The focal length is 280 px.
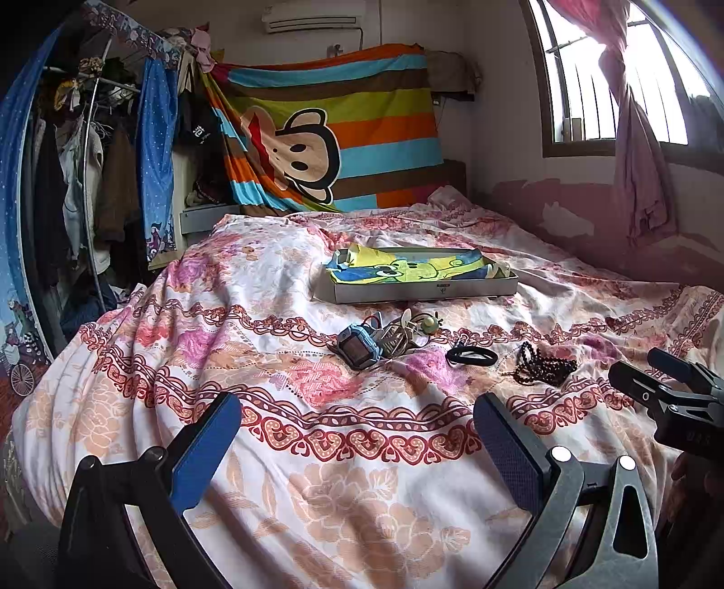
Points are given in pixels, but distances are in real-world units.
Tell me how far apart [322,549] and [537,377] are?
290mm

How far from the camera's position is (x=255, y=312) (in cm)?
39.7

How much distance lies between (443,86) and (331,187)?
1209 millimetres

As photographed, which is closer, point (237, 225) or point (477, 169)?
point (237, 225)

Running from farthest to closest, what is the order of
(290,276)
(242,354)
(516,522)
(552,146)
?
(552,146)
(290,276)
(242,354)
(516,522)

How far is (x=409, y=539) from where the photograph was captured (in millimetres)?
119

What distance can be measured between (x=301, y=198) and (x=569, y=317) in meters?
1.576

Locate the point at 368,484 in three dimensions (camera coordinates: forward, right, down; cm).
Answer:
(15.5, 0.7, 10.7)

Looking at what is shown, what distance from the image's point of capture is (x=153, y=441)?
6.20 inches

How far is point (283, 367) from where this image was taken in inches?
10.50

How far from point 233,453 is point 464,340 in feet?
1.036

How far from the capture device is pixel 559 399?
20.2 cm

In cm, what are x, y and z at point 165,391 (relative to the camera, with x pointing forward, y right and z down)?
(19.3, -16.7, 6.6)

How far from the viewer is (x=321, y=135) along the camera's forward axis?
1.511 m

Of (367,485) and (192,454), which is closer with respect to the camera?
(192,454)

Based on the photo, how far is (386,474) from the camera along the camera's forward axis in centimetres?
16.7

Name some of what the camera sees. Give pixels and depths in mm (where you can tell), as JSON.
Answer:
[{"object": "bed", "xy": [317, 453], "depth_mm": 176}, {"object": "pink curtain", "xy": [634, 136]}, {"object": "shallow grey box", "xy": [421, 292], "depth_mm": 462}, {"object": "black hair tie", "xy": [472, 356]}, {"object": "blue watch", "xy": [358, 347], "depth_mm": 336}, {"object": "striped monkey sheet", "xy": [344, 136], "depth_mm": 1553}]

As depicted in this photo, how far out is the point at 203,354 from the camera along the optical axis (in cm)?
27.9
